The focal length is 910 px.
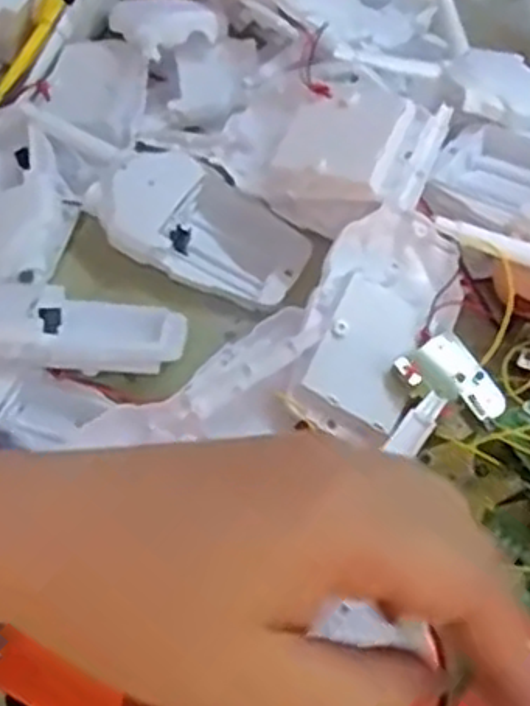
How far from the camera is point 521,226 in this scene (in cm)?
39.4

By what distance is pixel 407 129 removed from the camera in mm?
408

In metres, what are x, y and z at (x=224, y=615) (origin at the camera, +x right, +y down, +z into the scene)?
(-0.008, 0.056, 0.197)

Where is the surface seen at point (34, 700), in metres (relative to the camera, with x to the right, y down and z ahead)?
(-0.069, 0.104, 0.281)

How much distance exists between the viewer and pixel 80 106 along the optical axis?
49.0 centimetres

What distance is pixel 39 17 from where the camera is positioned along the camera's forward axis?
1.703 ft

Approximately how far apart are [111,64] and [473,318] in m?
0.241

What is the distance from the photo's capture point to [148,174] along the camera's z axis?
17.98 inches

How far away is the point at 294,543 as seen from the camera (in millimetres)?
190

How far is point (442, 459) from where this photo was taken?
0.362 metres

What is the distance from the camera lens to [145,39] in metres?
0.494

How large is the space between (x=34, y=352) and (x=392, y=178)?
172 mm

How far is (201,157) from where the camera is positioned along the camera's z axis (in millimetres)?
475

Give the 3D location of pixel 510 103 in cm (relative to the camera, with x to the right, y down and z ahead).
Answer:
(11.9, -12.1, 43.4)
